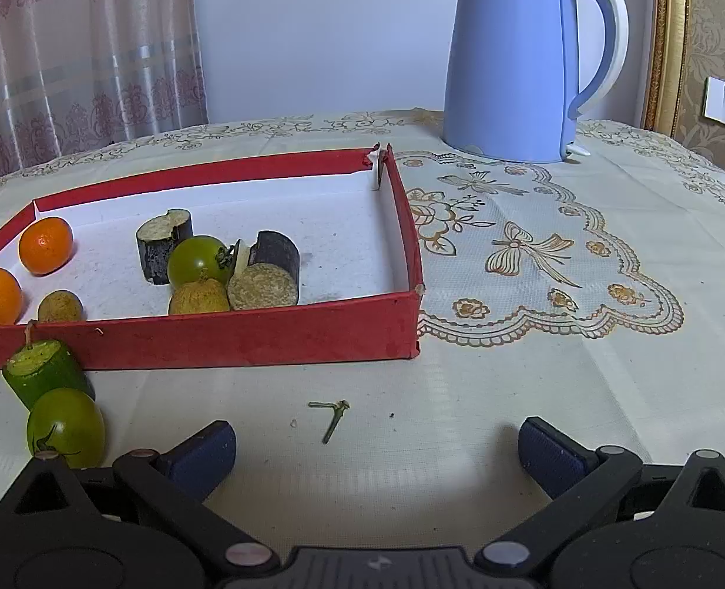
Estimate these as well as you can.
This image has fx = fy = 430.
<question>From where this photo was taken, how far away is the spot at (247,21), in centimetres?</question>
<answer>106.0 centimetres</answer>
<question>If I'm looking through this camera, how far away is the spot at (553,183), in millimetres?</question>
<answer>372 millimetres</answer>
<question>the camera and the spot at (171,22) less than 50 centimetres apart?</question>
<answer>No</answer>
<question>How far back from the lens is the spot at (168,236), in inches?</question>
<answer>9.1 inches</answer>
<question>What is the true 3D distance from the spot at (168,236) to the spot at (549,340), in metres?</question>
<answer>0.209 metres</answer>
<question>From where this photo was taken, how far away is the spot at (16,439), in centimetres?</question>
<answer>14.8 centimetres</answer>
